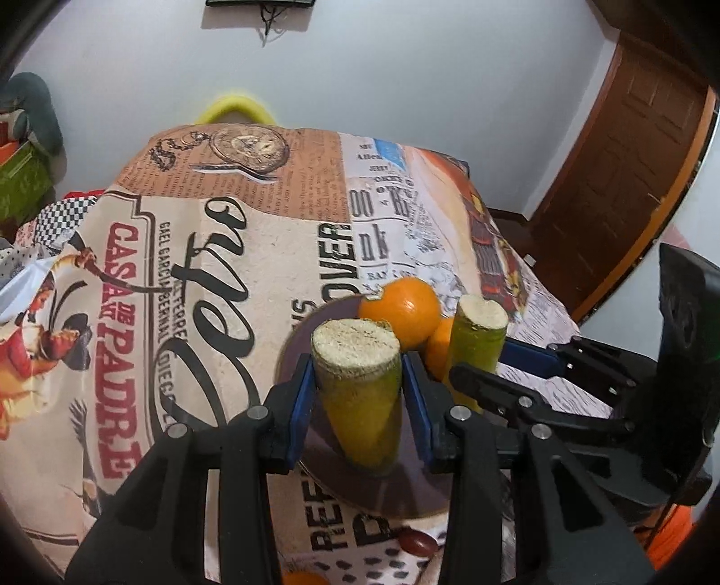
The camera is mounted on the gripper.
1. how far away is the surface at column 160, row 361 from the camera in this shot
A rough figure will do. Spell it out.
Sixteen centimetres.
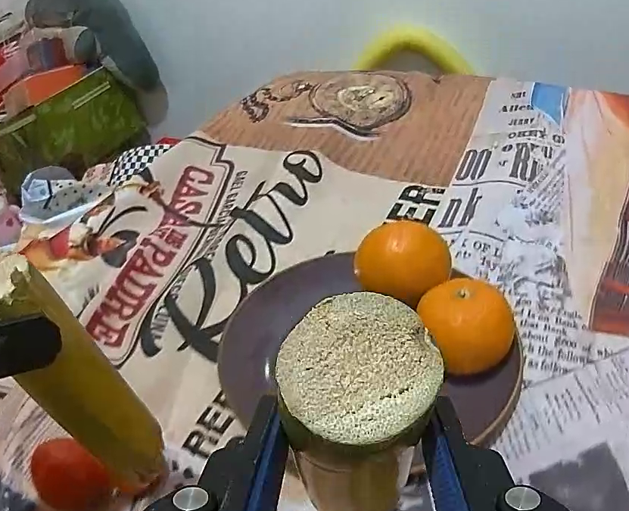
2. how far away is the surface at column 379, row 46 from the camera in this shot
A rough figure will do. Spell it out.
One hundred twenty-five centimetres.
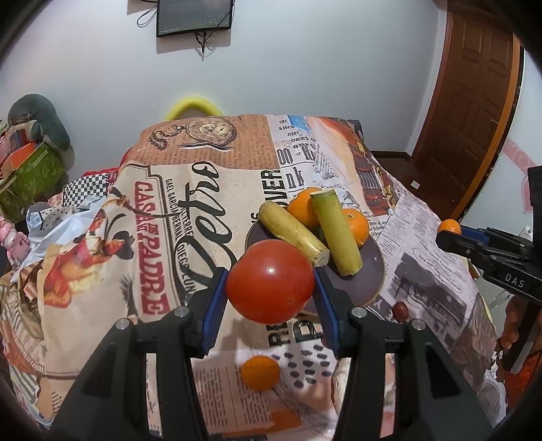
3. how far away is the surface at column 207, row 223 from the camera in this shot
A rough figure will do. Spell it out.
Thirty centimetres.
